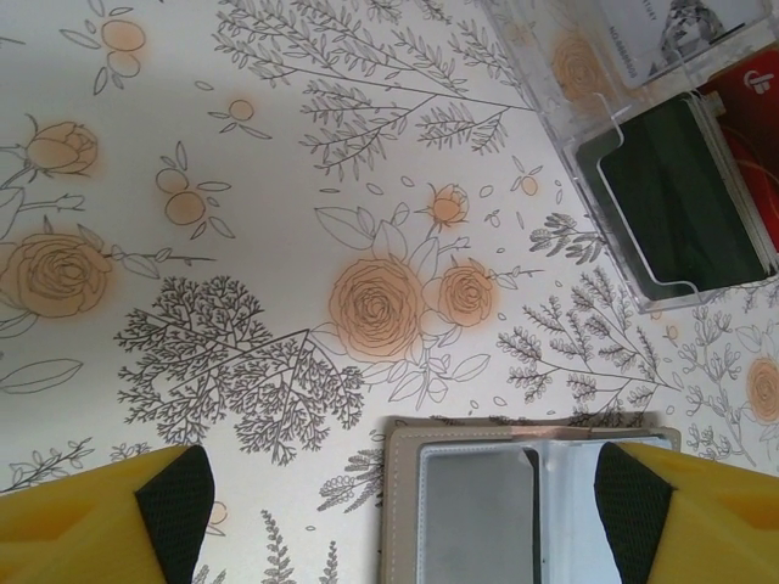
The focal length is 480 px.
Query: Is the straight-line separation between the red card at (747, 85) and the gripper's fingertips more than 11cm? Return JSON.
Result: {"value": true}
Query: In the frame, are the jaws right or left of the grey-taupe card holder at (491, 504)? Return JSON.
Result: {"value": "left"}
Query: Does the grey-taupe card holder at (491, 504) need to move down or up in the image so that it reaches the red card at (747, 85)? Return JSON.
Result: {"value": "up"}
